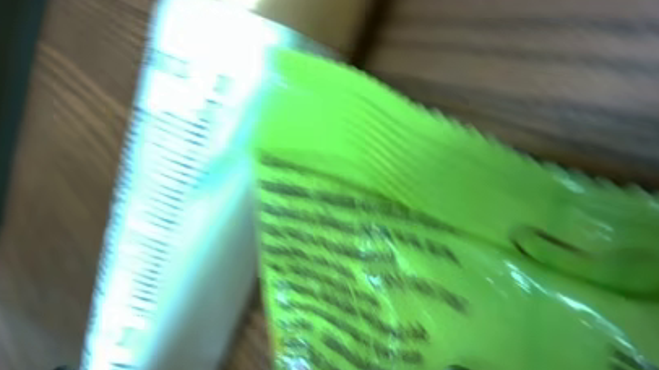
Q: Estimate, in the real 3D scene, the distance from point x=189, y=278 to point x=654, y=96. Report lengths in cm. Leave out the unit.
A: 10.6
Q: Tell me how far into the scene point x=578, y=140 sits, measured from the camera. Report lengths in cm. Leave out the unit.
A: 11.5
Q: I want to know how far point x=452, y=284 is from the camera. Report lengths in cm. Leave out the unit.
A: 10.8
Q: What's the as-the-crow-flies distance from point x=578, y=140 to point x=452, y=284, in cm? Leave out the unit.
A: 4.0
Q: What's the camera's distance to point x=189, y=278, in cm? Leave out the unit.
A: 13.0
Q: From where this photo was taken, how far away is point x=654, y=96, in cm? Leave out the unit.
A: 10.8
